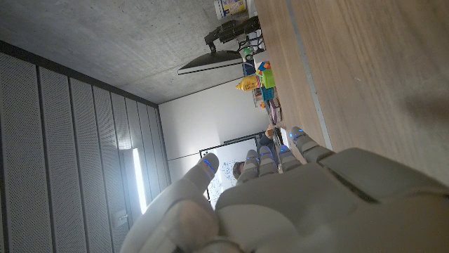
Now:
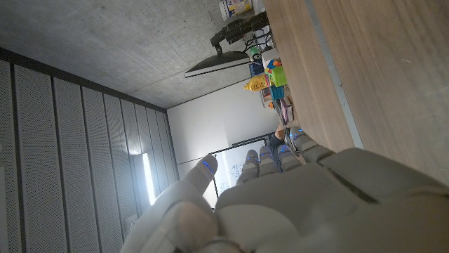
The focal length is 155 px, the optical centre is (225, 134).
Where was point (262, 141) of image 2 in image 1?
[253, 140]
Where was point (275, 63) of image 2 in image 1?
[265, 66]
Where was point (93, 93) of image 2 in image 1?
[82, 85]
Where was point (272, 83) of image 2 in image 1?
[262, 85]
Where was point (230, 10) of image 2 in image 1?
[225, 10]
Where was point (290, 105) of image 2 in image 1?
[279, 106]
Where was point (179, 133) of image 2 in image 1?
[170, 129]
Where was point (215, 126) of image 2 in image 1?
[207, 124]
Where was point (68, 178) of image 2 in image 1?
[54, 172]
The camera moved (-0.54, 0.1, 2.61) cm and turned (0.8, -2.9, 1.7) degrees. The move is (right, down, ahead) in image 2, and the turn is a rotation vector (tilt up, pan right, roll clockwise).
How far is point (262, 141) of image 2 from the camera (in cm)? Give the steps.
Match in image 1: (253, 140)
Lens distortion: small
With the camera's turn undone = (253, 140) rotated by (-0.8, 2.9, -1.7) degrees = (261, 141)
Disparity in x = 261 − 262 = -1 px, too small to triangulate
Estimated depth ≈ 195.4 cm
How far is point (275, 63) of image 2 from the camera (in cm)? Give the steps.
Match in image 1: (265, 66)
Lens distortion: small, but non-square pixels can throw off triangulation
Estimated depth ≈ 66.4 cm
